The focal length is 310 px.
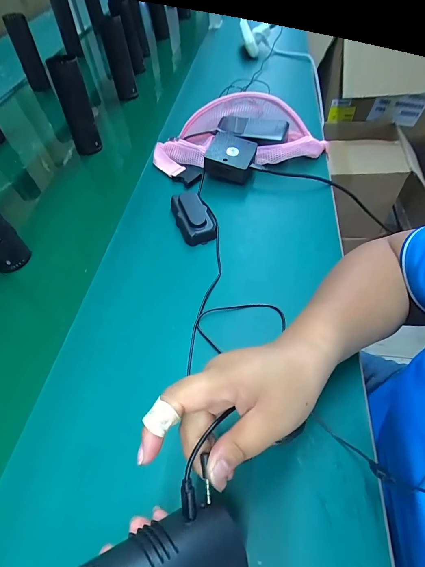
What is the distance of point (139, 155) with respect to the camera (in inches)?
34.21

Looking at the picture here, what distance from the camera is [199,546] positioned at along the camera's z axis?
176 millimetres

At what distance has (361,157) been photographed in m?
0.87

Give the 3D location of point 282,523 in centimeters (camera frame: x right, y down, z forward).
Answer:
(6.0, 20.5, 26.7)

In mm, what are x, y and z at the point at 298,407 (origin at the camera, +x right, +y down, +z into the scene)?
(57, 82, 208)

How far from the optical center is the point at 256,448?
201 mm

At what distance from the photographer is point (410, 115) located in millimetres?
972

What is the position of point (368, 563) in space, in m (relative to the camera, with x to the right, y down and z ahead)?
(0.125, 0.224, 0.250)

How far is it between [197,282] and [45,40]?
107.4cm

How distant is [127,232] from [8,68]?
35.61 inches

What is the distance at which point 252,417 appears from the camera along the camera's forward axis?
203 mm

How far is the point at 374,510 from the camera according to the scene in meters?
0.27

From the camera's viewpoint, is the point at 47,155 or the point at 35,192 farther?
the point at 47,155

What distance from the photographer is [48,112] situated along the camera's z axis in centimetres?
93.7

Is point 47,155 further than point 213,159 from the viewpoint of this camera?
Yes

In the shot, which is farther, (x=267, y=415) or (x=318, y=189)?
(x=318, y=189)

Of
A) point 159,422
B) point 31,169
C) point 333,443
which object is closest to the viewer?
point 159,422

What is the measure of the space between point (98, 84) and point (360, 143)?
42.03 inches

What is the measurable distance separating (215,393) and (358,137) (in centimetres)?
99.4

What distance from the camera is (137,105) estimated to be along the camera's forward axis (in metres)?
0.83

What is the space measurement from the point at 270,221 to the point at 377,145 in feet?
1.95

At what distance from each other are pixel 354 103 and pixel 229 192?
2.183 ft

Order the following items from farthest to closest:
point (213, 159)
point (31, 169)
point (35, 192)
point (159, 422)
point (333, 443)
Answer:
point (31, 169), point (35, 192), point (213, 159), point (333, 443), point (159, 422)
